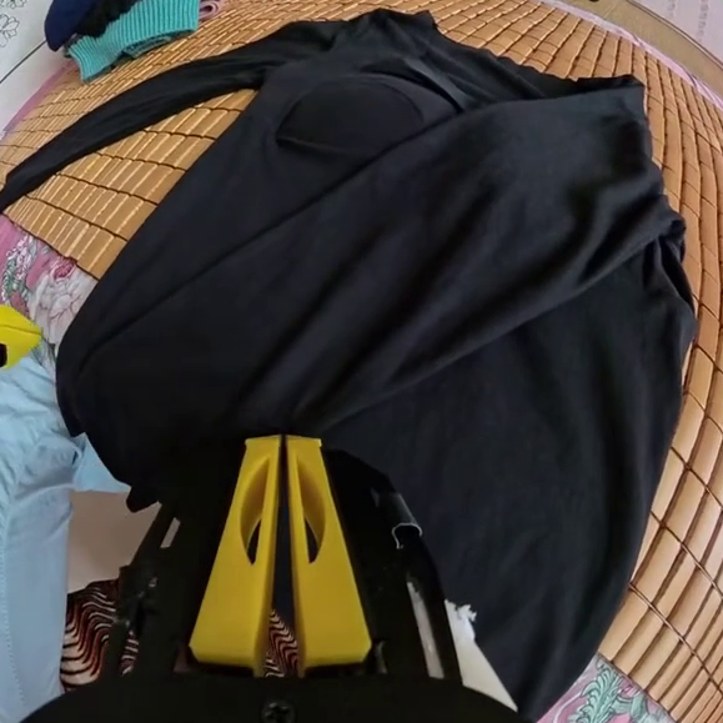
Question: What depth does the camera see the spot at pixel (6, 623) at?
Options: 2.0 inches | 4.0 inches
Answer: 4.0 inches

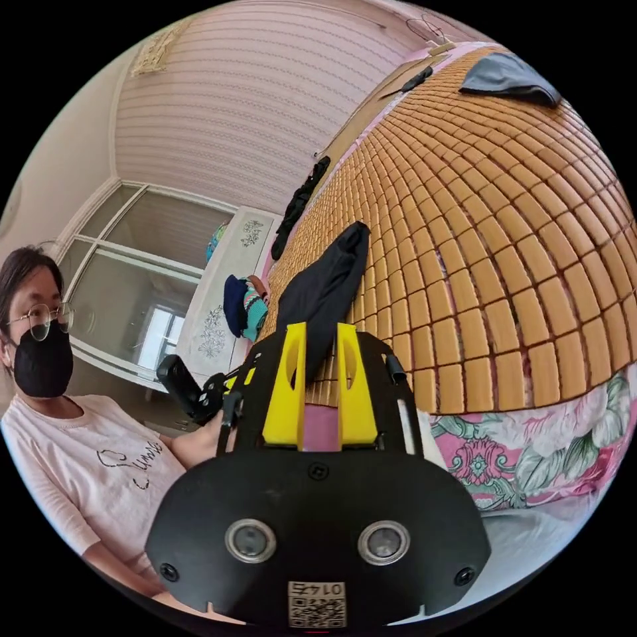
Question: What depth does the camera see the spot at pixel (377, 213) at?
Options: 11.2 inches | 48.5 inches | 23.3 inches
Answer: 11.2 inches

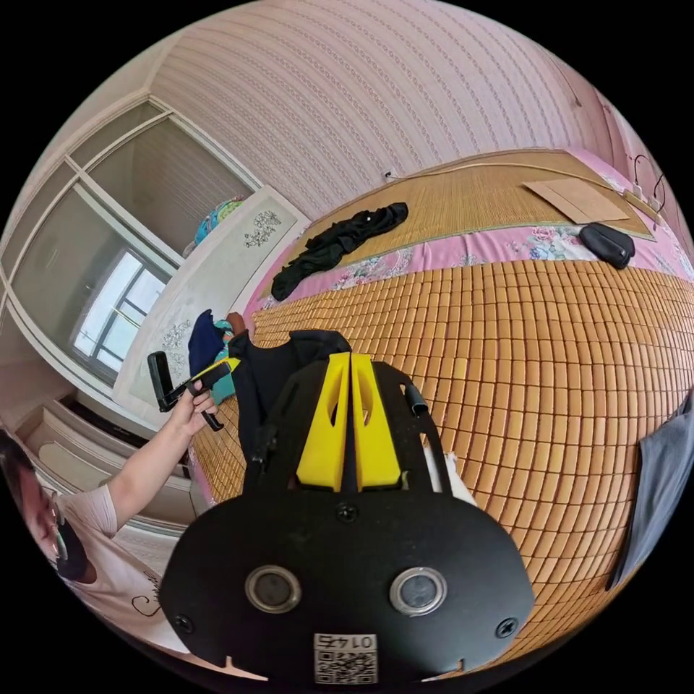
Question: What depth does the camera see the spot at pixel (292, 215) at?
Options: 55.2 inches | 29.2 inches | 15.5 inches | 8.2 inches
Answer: 55.2 inches

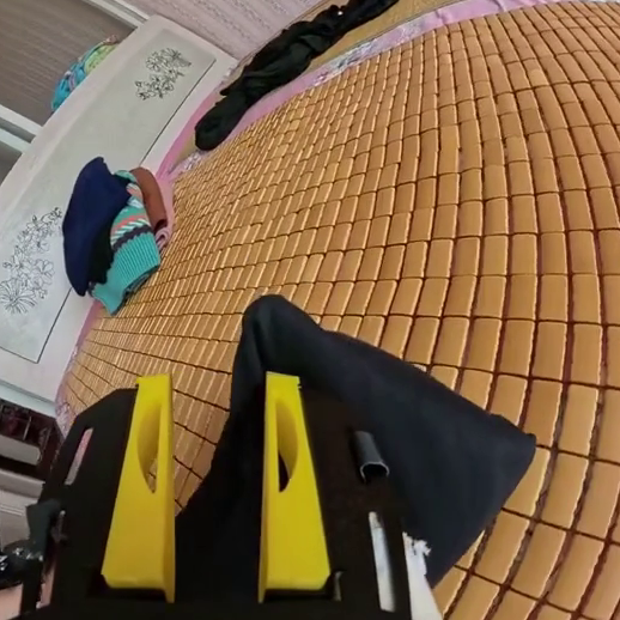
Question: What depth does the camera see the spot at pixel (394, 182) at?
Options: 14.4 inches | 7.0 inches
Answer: 14.4 inches

